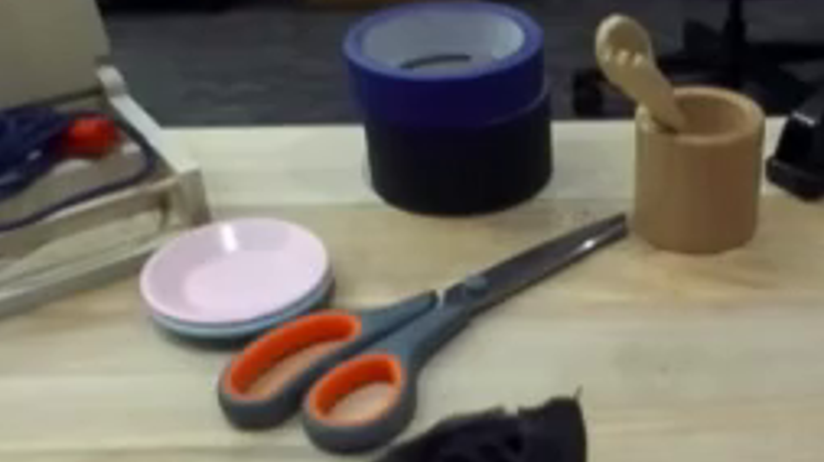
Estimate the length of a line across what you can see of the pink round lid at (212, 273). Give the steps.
True span ≈ 7.9 cm
Opposite edges: (140, 286), (327, 255)
Span in pixels = √((327 - 140)² + (286 - 255)²) = 190 px
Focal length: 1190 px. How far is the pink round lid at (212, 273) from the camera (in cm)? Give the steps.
Depth = focal length × true span / span in pixels = 1190 × 7.9 / 190 = 49.5 cm
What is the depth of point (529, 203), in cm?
59.0
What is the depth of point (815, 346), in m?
0.491
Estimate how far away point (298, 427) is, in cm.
45.2
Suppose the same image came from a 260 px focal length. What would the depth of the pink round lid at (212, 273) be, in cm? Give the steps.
Depth = focal length × true span / span in pixels = 260 × 7.9 / 190 = 10.8 cm
